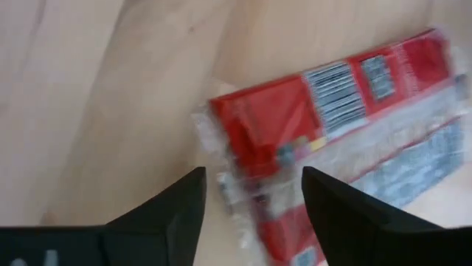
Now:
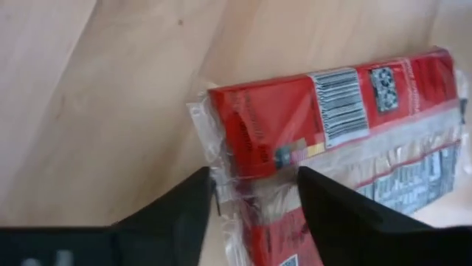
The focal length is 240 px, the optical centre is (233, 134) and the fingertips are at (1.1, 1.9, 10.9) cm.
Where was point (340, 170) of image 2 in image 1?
[344, 160]
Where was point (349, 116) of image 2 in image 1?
[346, 108]
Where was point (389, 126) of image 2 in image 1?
[387, 112]
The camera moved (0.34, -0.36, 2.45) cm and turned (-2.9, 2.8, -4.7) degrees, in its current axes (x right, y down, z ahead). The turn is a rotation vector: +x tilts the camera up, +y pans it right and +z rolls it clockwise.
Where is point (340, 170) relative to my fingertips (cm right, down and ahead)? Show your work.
Match in image 1: (344, 160)
Lens distortion: small
With the camera's turn undone = (344, 160) rotated by (2.9, -2.8, 4.7) degrees = (328, 156)
Disparity in y = 156 - 170 = -14 px
Pixels from centre = 156 - 134 = 22 px
Depth = (focal length * move down - pixels from centre * move ahead) / disparity = (240 * (-0.36) - 22 * 2.45) / (-14) = (-86.4 - 53.9) / (-14) = -140.3 / (-14) = 10.0 cm
Right of the camera = (x - centre x) * depth / focal length = (340 - 233) * 10.0 / 240 = 4.5 cm
Down from the camera = (y - centre y) * depth / focal length = (170 - 134) * 10.0 / 240 = 1.5 cm
From the fingertips = (right, down, depth) - fingertips = (4.5, 1.5, 10.0) - (1.1, 1.9, 10.9) = (3.4, -0.4, -0.9) cm
Between the fingers? maybe
